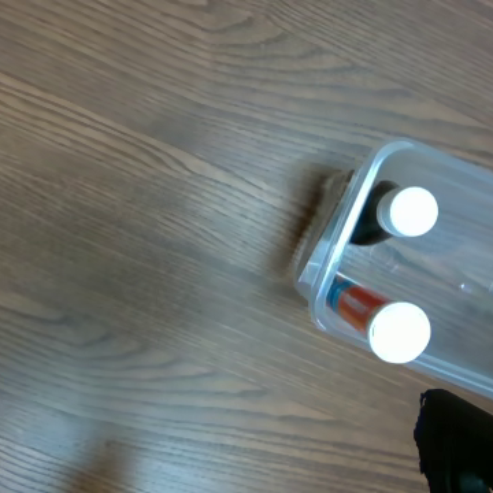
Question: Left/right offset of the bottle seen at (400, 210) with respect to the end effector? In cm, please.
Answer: Right: 11.6 centimeters.

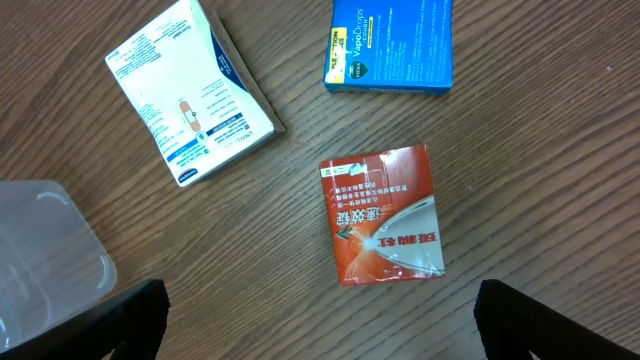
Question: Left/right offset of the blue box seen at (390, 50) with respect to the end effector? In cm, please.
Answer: Right: 4.5 centimeters.

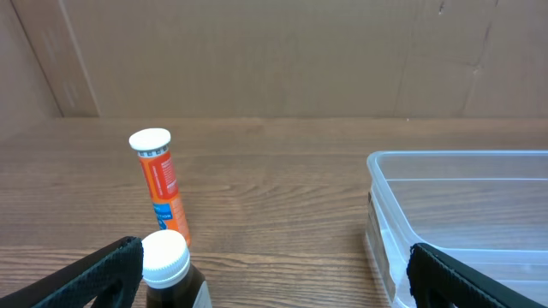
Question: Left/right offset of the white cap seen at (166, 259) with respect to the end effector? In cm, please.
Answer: Left: 6.3 centimeters.

